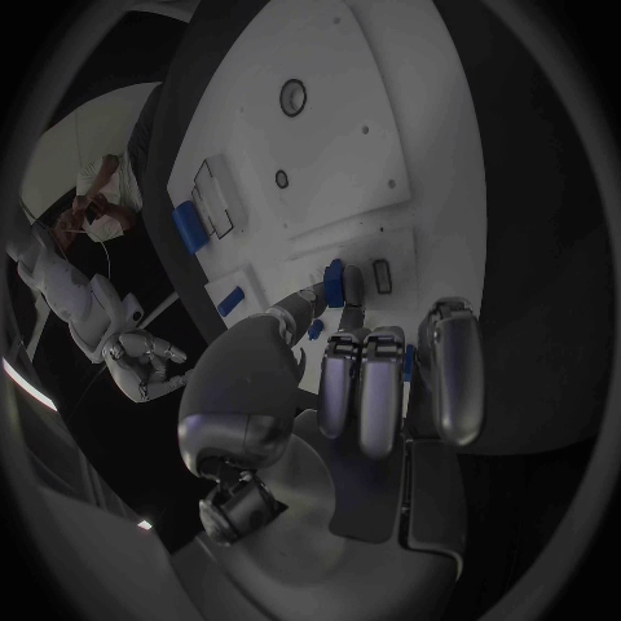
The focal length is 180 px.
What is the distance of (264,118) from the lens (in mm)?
101

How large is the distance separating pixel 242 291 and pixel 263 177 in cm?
13.3

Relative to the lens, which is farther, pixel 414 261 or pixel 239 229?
pixel 239 229

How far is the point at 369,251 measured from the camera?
4.77 inches

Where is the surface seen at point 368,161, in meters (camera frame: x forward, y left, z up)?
(0.090, -0.033, 0.073)

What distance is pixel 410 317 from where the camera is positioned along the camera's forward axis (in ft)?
0.456

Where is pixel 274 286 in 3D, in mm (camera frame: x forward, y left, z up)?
(210, 47, 24)

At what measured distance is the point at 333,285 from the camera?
125mm

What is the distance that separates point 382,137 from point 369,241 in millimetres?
56

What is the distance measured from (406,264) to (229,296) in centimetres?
20.6

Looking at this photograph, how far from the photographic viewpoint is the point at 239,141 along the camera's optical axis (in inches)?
5.00

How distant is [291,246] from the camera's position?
0.166m

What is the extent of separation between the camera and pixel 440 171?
0.250 ft

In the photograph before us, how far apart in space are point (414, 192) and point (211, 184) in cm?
18.5

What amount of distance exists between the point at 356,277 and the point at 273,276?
0.362ft

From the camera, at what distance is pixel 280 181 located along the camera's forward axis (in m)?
0.126

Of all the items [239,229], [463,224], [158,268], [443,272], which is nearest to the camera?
[463,224]

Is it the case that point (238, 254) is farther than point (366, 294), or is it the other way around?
point (238, 254)

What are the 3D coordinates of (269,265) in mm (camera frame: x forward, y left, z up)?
(196, 50, 42)

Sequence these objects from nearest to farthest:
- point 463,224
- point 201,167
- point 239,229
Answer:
1. point 463,224
2. point 201,167
3. point 239,229

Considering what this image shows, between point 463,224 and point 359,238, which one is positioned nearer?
point 463,224

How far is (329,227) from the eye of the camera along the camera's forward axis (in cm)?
13.6
